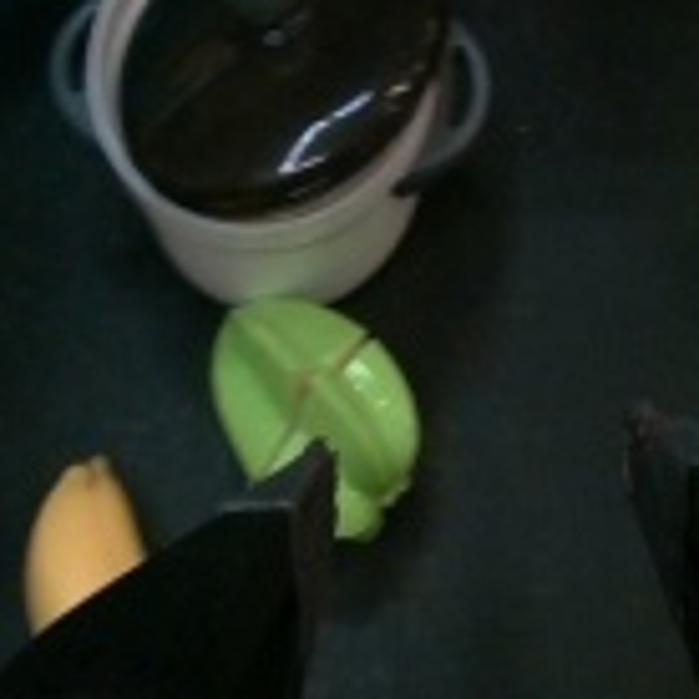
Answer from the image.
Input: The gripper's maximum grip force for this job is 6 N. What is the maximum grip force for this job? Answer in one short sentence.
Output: The maximum grip force is 6 N.
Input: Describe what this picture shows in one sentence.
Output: A light-coloured pot with a dark shiny lid, a green ridged object and a yellow-orange object sit on a dark surface, with dark gripper fingers in the foreground.
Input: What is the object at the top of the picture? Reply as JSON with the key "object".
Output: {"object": "pot with a dark lid"}
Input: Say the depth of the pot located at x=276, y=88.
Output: 24.5cm, roughly.
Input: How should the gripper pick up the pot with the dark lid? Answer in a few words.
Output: By a side handle, keeping it level.
